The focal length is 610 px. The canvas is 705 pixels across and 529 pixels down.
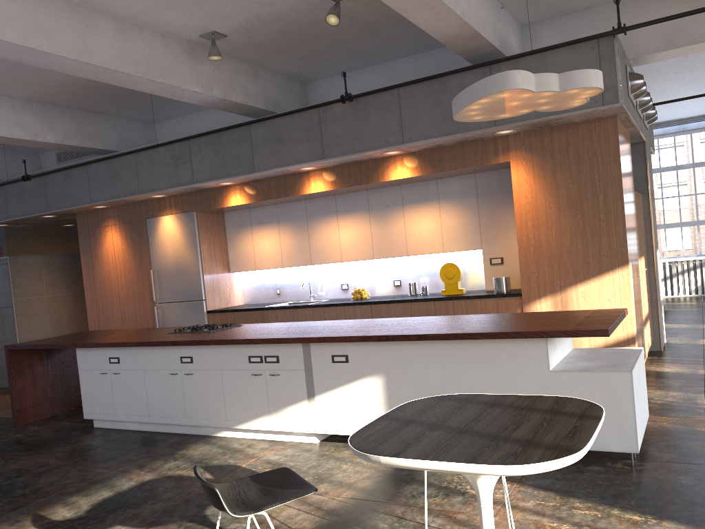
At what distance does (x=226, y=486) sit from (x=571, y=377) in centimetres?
262

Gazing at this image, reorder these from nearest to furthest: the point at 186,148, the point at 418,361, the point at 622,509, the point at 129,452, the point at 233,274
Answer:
the point at 622,509
the point at 418,361
the point at 129,452
the point at 186,148
the point at 233,274

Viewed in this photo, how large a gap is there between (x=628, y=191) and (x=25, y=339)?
30.6 ft

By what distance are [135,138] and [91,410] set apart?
4404 mm

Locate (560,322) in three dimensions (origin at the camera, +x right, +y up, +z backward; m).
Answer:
(1.34, -0.33, -4.49)

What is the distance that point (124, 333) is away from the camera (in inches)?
280

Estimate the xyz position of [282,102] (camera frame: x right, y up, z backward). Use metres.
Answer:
(-1.21, 2.21, -7.68)

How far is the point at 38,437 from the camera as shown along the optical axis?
21.4 feet

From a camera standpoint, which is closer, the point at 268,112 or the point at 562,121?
the point at 562,121

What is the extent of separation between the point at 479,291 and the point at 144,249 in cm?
506

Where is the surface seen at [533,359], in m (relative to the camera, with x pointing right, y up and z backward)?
(1.10, -0.58, -4.32)

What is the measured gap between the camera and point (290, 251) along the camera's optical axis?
8.48 metres

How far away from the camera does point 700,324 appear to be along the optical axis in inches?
382

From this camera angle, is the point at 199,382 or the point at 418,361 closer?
the point at 418,361

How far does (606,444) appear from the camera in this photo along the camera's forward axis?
4138mm

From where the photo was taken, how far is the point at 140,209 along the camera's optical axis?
29.6 feet

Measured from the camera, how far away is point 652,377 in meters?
6.56

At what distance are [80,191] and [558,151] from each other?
672 cm

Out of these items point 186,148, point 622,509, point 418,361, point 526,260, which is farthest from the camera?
point 186,148

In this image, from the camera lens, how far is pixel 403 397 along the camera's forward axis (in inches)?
190

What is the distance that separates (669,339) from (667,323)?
1619mm

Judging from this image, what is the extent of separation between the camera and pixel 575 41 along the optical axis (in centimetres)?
546

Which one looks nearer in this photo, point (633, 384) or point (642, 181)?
point (633, 384)
